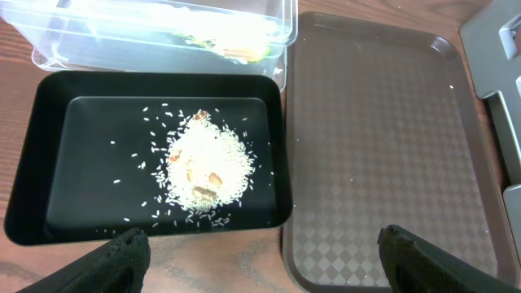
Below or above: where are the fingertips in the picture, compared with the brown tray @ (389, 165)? below
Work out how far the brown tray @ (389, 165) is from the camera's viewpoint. 362mm
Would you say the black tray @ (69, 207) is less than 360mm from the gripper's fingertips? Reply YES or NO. YES
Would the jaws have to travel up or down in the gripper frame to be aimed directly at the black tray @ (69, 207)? down
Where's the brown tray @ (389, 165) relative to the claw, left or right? right
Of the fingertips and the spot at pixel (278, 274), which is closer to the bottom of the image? the spot at pixel (278, 274)
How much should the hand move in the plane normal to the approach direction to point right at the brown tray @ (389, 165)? 175mm right, 110mm down
